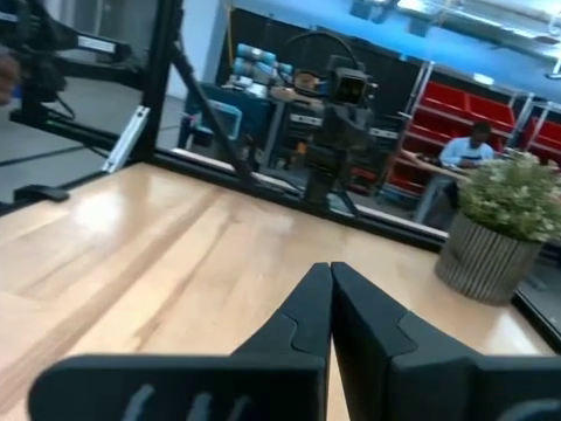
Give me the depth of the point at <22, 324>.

About 11.7 in.

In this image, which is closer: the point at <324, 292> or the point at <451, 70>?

The point at <324, 292> is in front.

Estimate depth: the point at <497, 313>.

22.1 in, roughly.

